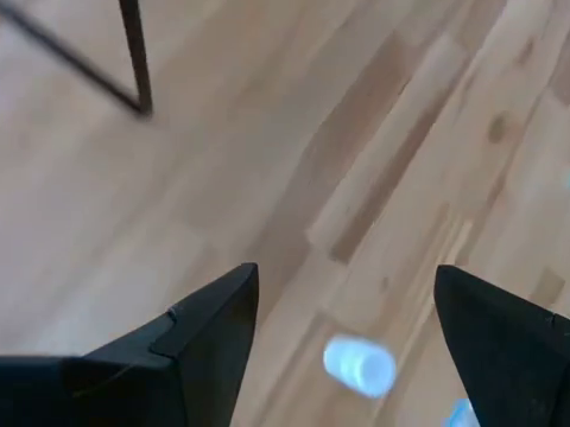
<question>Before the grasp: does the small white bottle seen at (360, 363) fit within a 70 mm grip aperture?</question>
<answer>yes</answer>
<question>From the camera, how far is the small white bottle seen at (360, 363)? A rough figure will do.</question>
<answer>Looks like 26 cm.</answer>
